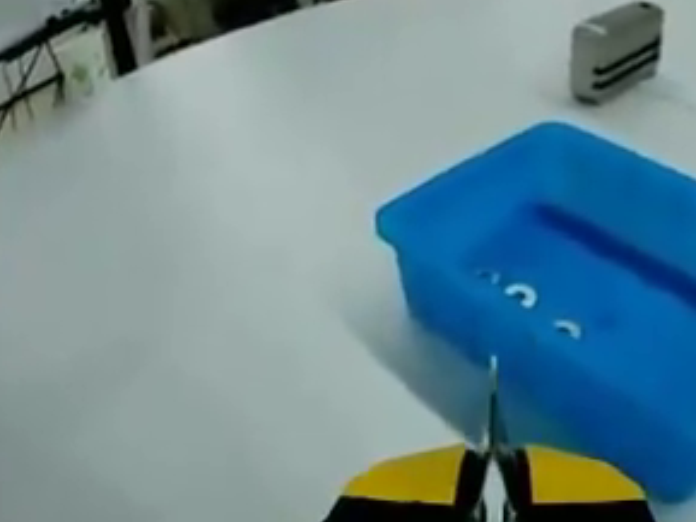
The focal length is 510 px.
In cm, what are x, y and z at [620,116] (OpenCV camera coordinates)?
(20.7, -11.1, 34.1)

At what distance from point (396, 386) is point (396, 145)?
0.20 meters

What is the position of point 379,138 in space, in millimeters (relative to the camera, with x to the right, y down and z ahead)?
(22, -90, 369)

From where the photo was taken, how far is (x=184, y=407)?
0.22m

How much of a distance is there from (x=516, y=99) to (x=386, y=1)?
41.9 centimetres

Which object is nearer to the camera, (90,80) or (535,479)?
(535,479)

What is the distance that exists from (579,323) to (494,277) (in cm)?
4.8

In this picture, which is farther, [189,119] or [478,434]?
[189,119]

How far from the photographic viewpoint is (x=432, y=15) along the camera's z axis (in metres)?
0.61

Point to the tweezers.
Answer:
(492, 417)

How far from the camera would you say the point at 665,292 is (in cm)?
20.7

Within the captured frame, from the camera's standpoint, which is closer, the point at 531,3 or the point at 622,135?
the point at 622,135

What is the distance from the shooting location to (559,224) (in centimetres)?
25.6

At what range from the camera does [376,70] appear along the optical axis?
47.4 cm

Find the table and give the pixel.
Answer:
(169, 285)

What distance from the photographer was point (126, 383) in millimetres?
236

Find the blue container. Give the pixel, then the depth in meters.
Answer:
(427, 270), 0.194 meters

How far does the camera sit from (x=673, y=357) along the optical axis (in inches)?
7.18

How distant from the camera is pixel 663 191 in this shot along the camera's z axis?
0.660ft

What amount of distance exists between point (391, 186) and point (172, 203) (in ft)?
0.53
